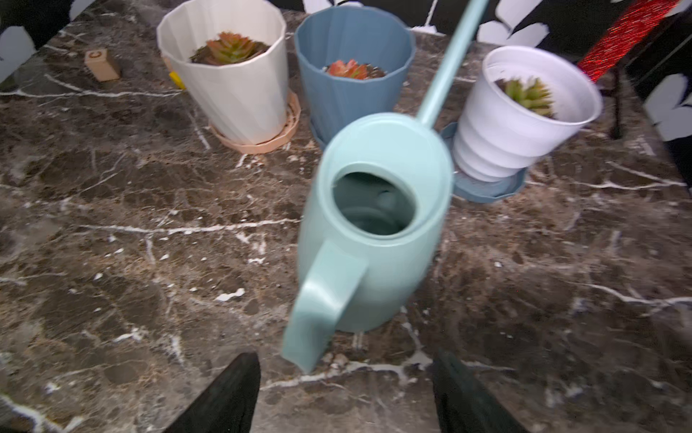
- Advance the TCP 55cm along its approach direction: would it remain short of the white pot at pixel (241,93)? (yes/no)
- No
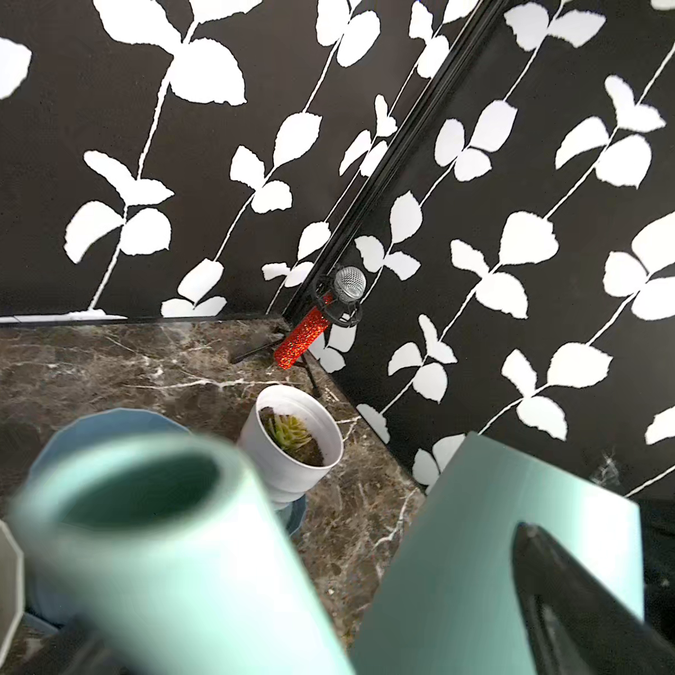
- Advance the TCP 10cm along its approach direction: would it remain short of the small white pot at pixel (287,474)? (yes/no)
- Yes
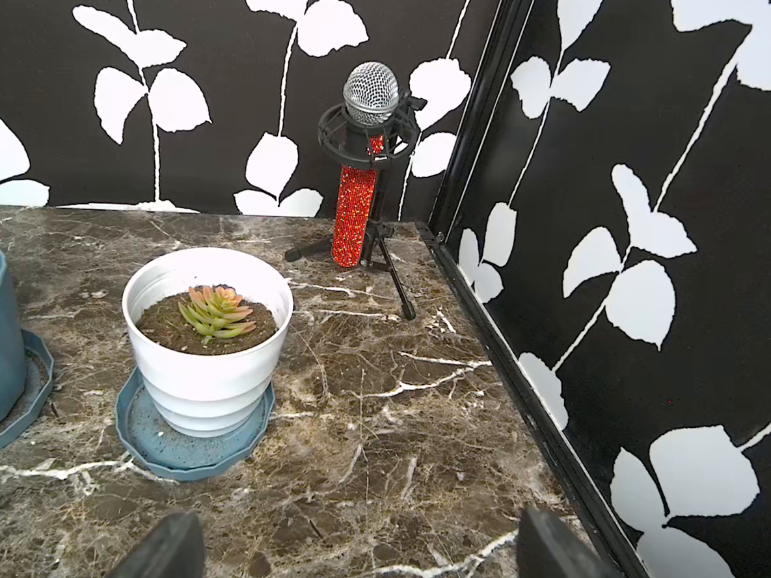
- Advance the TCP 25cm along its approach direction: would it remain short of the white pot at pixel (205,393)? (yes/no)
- No
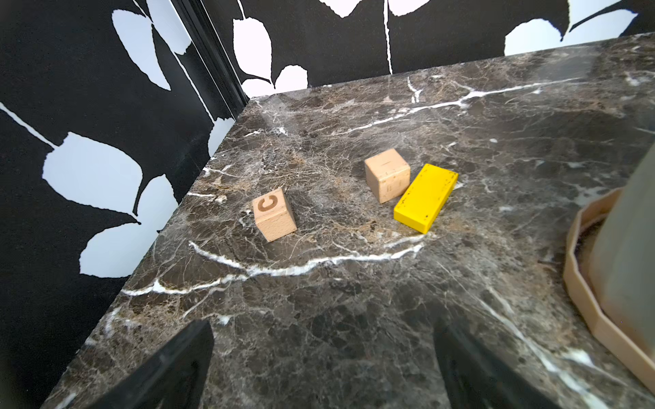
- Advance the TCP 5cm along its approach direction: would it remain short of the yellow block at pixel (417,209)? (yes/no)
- Yes
